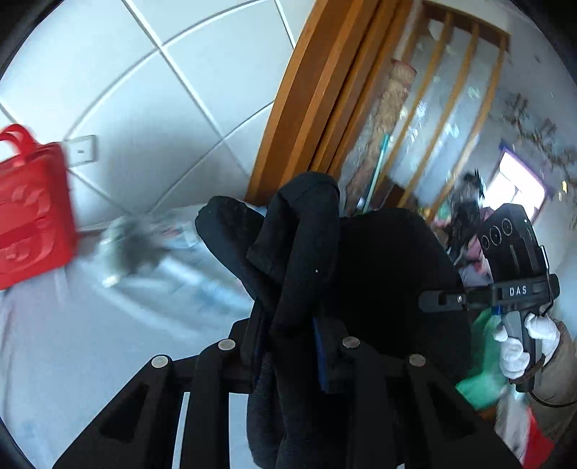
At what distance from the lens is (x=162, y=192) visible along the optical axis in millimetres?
683

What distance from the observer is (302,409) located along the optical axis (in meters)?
0.092

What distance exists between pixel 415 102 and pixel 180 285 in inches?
58.94

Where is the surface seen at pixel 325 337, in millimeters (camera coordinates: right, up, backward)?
(16, -38, -86)

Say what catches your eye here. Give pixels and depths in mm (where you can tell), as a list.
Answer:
- pale blue sheet (72, 343)
- black garment (299, 253): 102 mm
- red bag (32, 206)

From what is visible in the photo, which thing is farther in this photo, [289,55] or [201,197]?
[201,197]

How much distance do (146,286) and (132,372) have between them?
17.4cm

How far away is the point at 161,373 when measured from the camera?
0.061 m

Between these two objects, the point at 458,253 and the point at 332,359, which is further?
the point at 458,253

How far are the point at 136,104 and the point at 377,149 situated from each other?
1.172m

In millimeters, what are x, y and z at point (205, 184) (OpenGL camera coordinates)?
(-305, 233, -785)

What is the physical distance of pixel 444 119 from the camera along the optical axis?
951 mm

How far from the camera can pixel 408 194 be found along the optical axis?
135.7 cm

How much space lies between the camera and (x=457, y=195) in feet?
8.738

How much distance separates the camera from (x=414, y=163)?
1.222 metres

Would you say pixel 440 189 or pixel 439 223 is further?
pixel 439 223

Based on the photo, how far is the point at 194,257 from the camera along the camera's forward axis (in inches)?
18.34

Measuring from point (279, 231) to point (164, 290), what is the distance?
0.365 meters
